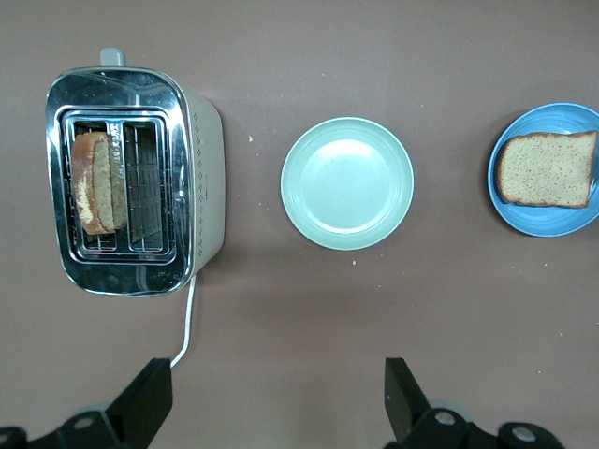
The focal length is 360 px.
You point straight at the toaster at pixel (163,128) after moving 13.5 centimeters to the left and 14.7 centimeters up.
Along where the gripper points, the separation between its tips and the toaster at pixel (163,128) is 22.6 centimeters.
